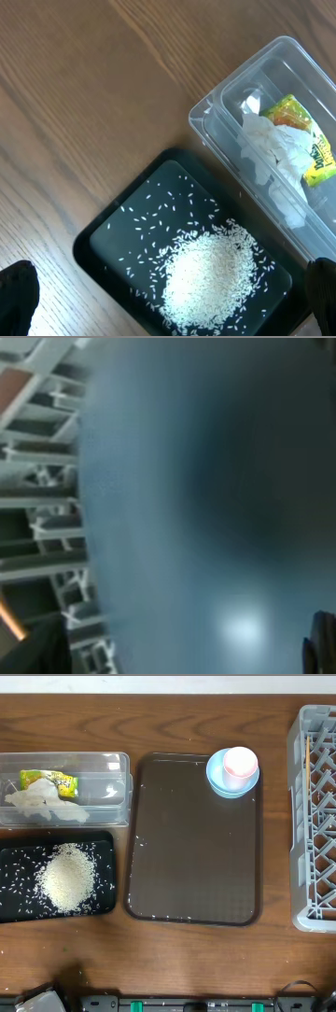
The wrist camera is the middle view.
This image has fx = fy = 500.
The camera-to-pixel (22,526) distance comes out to 40.1 cm.
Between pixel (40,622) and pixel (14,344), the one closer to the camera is pixel (14,344).
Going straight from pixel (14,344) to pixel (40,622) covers 19.1 cm.
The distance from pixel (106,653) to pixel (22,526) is 12.2 cm.
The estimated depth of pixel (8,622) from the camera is 34.0 cm.
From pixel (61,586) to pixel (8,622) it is 5.5 cm.
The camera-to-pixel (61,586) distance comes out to 38.5 cm.
